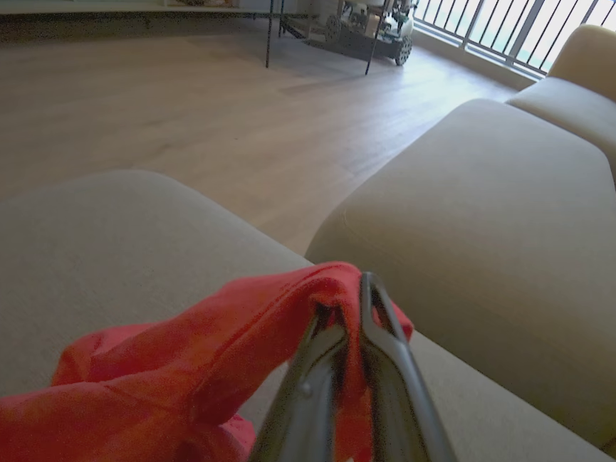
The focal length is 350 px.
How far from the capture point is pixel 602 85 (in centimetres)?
181.2

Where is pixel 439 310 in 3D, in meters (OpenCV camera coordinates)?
(0.197, 0.119, 0.516)

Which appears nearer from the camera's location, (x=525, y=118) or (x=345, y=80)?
(x=525, y=118)

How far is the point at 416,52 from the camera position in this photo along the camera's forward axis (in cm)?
283.1

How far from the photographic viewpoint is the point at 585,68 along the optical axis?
186.7 cm

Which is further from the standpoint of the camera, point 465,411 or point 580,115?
point 580,115

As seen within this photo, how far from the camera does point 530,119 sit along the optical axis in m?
1.11

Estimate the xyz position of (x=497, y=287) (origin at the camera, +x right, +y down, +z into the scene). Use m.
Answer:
(0.281, 0.084, 0.499)

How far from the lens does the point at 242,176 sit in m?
1.16

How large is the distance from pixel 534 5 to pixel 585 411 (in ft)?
10.82

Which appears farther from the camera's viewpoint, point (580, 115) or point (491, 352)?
point (580, 115)

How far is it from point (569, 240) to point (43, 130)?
57.27 inches

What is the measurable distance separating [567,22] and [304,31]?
6.771 feet

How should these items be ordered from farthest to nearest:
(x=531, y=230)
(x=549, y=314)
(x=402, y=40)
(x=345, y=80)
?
(x=402, y=40), (x=345, y=80), (x=531, y=230), (x=549, y=314)

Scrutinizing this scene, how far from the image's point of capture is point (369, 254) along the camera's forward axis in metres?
0.55

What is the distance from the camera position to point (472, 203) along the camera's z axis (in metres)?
0.64

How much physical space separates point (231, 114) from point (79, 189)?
1.05 m

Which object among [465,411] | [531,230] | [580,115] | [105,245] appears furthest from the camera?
[580,115]

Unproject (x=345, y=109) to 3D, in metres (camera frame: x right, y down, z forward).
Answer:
(0.187, -0.582, 1.693)

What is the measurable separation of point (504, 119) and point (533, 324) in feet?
2.65

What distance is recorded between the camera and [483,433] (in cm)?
31.0

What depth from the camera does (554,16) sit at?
2.54 meters

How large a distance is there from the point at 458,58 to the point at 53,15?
112.00 inches
